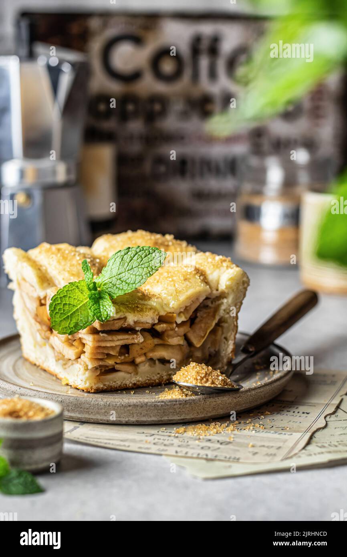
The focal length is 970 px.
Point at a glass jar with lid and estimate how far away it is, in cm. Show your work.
Position in the image: (274, 204)
Edges: (252, 261), (298, 148)
Size in pixels = √((298 - 252)² + (261 - 148)²) = 122 px
Physical size ≈ 12.1 cm
Distance = focal length × physical size / size in pixels = 970 × 12.1 / 122 = 96.2 cm
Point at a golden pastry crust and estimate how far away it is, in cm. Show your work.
Position in the image: (138, 309)
Edges: (15, 309), (239, 309)
Size in pixels = 239 - 15 = 224 px
Physical size ≈ 13.5 cm
Distance = focal length × physical size / size in pixels = 970 × 13.5 / 224 = 58.5 cm
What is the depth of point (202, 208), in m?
1.08
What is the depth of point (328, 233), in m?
0.25
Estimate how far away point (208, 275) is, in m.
0.59
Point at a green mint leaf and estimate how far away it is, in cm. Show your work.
Position in the image: (129, 269)
Edges: (99, 287), (164, 251)
Size in pixels = √((164 - 99)² + (287 - 251)²) = 74 px
Physical size ≈ 4.1 cm
Distance = focal length × physical size / size in pixels = 970 × 4.1 / 74 = 53.7 cm
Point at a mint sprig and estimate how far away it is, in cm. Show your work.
Position in the image: (102, 288)
Edges: (51, 325), (158, 249)
Size in pixels = √((158 - 51)² + (325 - 249)²) = 131 px
Physical size ≈ 7.3 cm
Distance = focal length × physical size / size in pixels = 970 × 7.3 / 131 = 54.1 cm
